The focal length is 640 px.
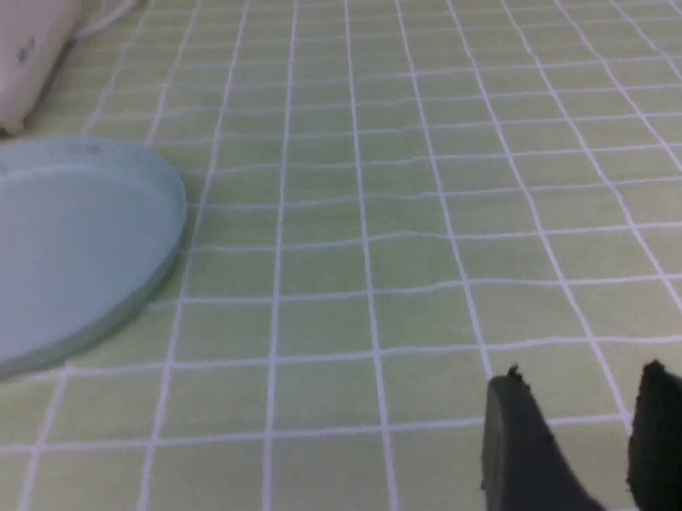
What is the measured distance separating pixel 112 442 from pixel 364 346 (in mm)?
116

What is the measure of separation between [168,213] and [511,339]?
0.679ft

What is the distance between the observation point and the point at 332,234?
36.0 centimetres

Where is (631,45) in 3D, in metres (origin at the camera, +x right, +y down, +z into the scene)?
(0.222, -0.161, 0.503)

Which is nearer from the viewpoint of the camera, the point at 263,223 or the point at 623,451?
the point at 623,451

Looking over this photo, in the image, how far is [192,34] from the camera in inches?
23.44

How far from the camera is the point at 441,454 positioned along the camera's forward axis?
0.823 feet

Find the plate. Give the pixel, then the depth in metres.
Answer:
[18, 248], 0.366 metres

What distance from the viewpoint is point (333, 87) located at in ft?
1.625

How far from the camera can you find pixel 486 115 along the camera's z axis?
44.3 centimetres

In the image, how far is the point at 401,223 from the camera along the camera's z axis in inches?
14.27

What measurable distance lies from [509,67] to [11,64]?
0.355m

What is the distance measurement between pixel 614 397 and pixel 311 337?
132 mm

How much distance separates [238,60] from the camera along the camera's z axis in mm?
545

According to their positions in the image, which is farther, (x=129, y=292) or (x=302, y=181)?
(x=302, y=181)

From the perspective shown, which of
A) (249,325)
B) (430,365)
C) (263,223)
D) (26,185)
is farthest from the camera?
(26,185)

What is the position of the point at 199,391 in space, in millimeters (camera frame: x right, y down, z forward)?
(-63, 61, 285)

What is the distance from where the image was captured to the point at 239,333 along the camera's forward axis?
30.9 centimetres
